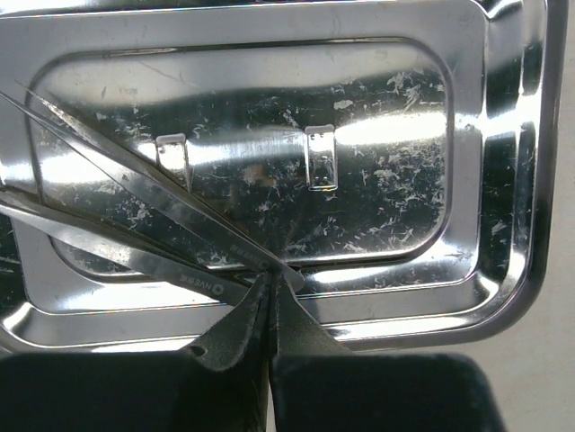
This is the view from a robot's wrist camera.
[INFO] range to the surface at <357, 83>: 139 millimeters.
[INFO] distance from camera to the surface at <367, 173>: 145 millimeters.
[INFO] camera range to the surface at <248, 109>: 138 millimeters.
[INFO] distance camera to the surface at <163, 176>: 139 millimeters.
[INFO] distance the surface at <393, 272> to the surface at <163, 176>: 104 millimeters.
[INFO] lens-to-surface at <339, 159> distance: 143 millimeters.
